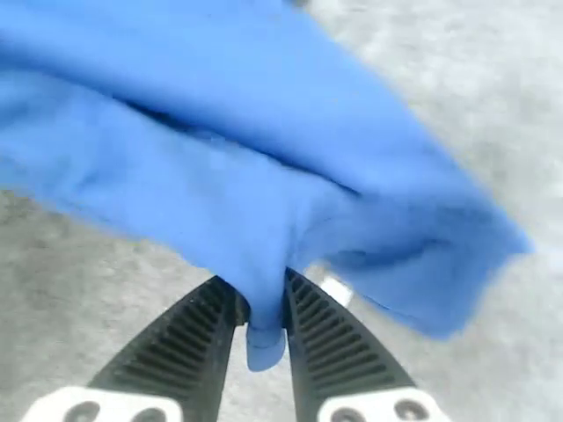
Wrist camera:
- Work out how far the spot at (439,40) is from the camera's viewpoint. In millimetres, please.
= 178
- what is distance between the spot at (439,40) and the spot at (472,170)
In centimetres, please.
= 6.4
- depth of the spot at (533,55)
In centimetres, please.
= 18.3
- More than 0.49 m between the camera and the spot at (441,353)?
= No.
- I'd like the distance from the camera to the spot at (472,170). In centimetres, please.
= 19.7
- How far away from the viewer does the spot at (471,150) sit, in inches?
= 7.6
